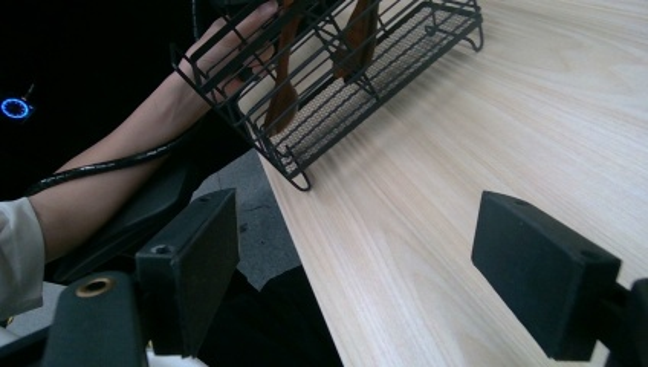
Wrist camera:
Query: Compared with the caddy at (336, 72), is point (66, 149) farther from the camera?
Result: Yes.
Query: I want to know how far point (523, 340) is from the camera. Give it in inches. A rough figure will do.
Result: I'd say 6 in.
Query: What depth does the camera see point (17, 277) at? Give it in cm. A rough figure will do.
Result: Somewhere near 35 cm.
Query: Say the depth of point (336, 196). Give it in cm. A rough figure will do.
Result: The camera is 28 cm from point (336, 196).
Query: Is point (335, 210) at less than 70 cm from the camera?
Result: Yes.
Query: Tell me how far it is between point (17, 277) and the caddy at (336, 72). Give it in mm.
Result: Close to 393 mm.
